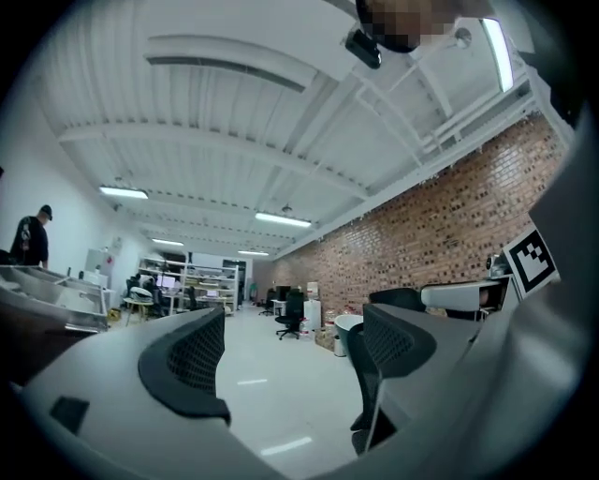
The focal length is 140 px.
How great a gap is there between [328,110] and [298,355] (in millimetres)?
3623

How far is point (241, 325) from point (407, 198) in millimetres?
5060

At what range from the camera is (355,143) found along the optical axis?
65.69 inches

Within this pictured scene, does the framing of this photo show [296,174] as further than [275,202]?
No

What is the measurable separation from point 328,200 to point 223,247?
168.04 inches

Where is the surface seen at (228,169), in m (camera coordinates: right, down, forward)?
(-1.120, -1.104, 2.024)

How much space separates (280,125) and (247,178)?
1.12 m

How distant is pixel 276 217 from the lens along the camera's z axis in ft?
9.11

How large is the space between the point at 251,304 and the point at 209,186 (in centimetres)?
527.7

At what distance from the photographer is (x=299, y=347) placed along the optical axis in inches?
94.77

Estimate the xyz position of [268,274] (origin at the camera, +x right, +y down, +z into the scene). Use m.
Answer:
(-1.287, 1.577, 5.880)

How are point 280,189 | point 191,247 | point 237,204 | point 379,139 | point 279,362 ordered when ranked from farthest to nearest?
1. point 191,247
2. point 237,204
3. point 280,189
4. point 279,362
5. point 379,139

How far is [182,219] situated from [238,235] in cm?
178.2

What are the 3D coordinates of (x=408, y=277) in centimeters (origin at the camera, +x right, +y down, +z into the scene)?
(156.3, 56.1, 166.8)

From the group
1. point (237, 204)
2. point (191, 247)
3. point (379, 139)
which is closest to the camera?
point (379, 139)

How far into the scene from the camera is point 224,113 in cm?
119.8

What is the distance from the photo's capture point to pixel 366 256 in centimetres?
241.6

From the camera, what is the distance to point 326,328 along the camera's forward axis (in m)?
2.43

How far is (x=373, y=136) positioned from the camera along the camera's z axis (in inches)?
59.79

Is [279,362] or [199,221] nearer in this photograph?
[279,362]

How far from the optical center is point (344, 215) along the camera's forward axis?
3080 millimetres

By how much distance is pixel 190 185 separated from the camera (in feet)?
7.37

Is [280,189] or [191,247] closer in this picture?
[280,189]
